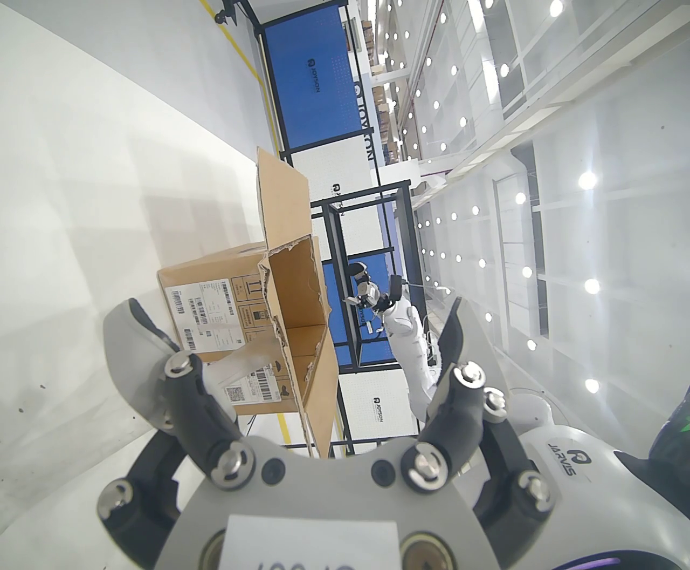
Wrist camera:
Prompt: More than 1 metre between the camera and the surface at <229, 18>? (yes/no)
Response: Yes.

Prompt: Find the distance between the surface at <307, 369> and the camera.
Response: 0.47 metres.

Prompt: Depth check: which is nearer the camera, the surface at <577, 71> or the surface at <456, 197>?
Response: The surface at <577, 71>.

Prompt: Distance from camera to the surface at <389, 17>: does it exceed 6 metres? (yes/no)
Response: No.

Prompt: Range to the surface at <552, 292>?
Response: 3.95 metres.

